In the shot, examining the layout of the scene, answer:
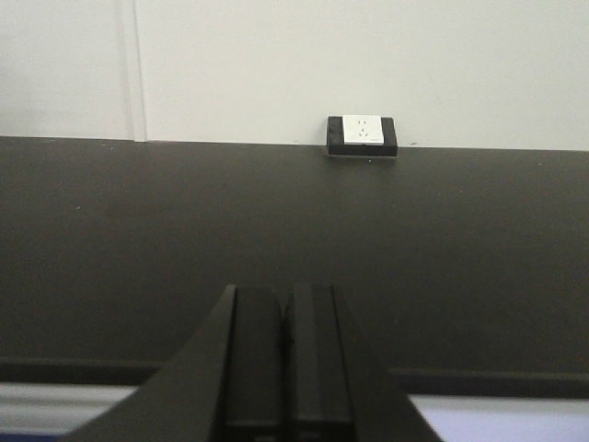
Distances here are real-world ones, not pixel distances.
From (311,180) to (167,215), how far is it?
27.8 centimetres

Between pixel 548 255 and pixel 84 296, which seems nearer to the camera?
pixel 84 296

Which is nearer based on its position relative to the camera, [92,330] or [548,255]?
[92,330]

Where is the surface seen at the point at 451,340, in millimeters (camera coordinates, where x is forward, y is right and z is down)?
(405, 148, 123)

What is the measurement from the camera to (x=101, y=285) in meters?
0.473

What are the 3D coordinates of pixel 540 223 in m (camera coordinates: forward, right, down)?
(0.652, 0.365, 0.031)

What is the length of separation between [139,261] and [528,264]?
1.484 ft

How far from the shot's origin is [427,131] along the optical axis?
1031 mm

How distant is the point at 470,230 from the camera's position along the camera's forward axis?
2.042ft

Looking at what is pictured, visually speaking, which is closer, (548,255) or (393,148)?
(548,255)

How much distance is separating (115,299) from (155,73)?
68.1 centimetres

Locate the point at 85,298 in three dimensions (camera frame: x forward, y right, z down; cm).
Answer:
(45.1, -19.7, 9.6)

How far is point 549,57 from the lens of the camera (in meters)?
0.962

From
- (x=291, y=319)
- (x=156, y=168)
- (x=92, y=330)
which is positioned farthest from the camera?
(x=156, y=168)

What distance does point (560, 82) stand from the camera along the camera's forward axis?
98.1cm

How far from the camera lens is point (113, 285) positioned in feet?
1.554

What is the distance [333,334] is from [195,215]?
57.2 centimetres

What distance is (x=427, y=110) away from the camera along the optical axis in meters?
1.015

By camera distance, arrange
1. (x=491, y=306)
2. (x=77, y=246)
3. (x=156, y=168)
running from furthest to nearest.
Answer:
1. (x=156, y=168)
2. (x=77, y=246)
3. (x=491, y=306)

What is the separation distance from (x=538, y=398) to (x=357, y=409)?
38.4cm

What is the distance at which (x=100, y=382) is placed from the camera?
37.7 cm

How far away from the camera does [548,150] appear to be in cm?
104.2

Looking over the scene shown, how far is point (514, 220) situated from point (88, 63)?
2.936 ft
